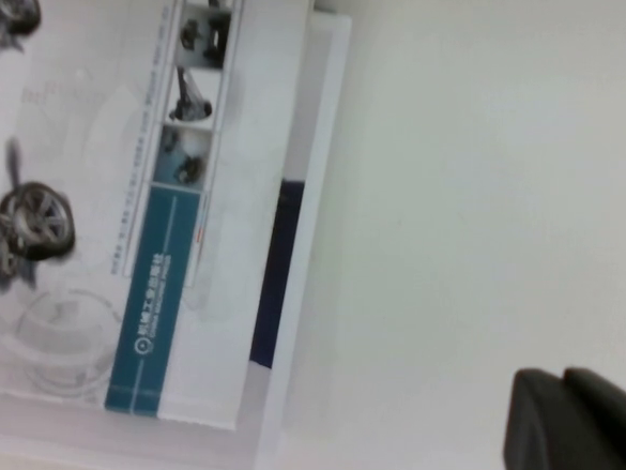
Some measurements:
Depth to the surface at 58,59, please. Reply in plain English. The surface at 58,59 appears at a camera distance of 0.276 m.
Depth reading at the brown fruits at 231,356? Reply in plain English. I can't find the brown fruits in this picture.
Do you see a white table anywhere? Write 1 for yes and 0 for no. 1
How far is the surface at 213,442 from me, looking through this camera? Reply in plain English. The surface at 213,442 appears at a camera distance of 0.276 m.
